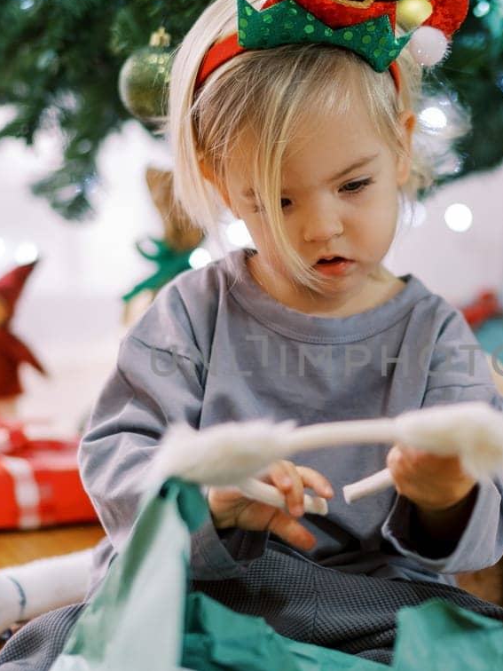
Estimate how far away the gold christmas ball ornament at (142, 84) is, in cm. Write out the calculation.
Endpoints: (160, 27), (149, 128)
Actual size ≈ 8.9 cm
Size in pixels = √((160 - 149)² + (128 - 27)²) = 102 px
Focal length ≈ 1120 px
Distance = focal length × actual size / size in pixels = 1120 × 8.9 / 102 = 97.7 cm
